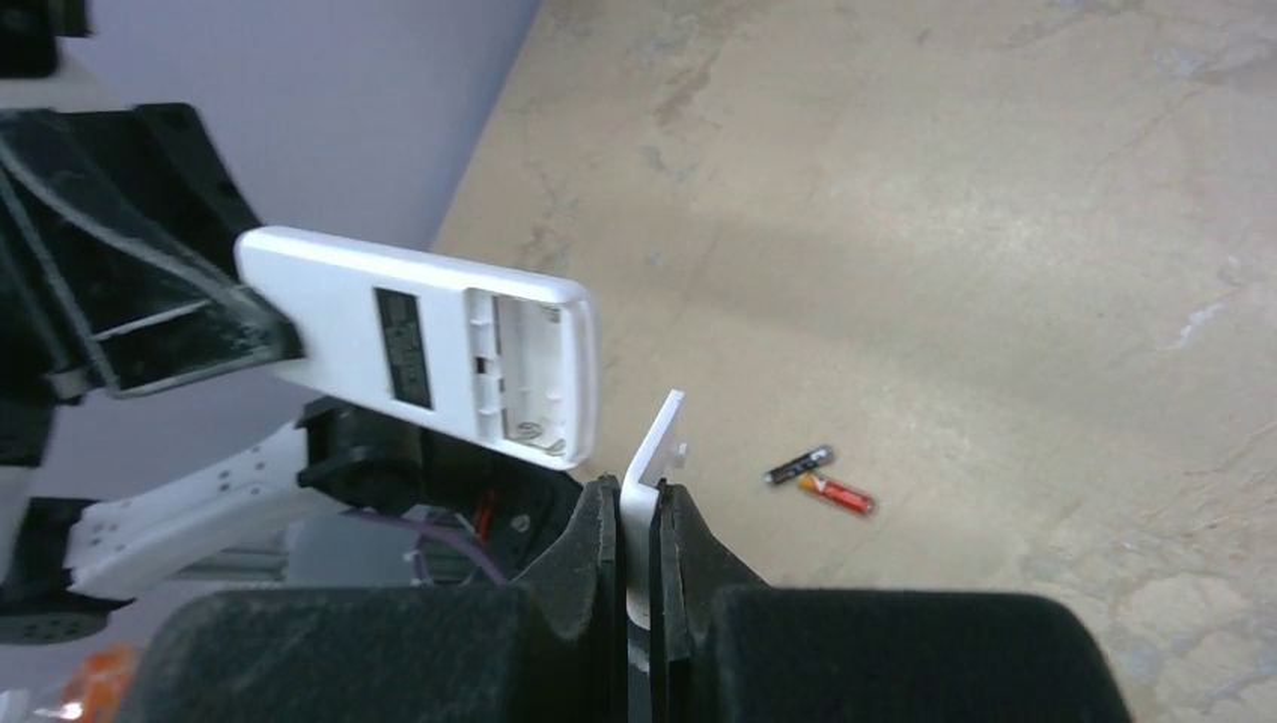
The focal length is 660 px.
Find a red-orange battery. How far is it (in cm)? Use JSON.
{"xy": [848, 497], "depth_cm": 35.6}
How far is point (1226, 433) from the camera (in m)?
0.270
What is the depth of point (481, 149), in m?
0.723
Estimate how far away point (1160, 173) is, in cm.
30.9
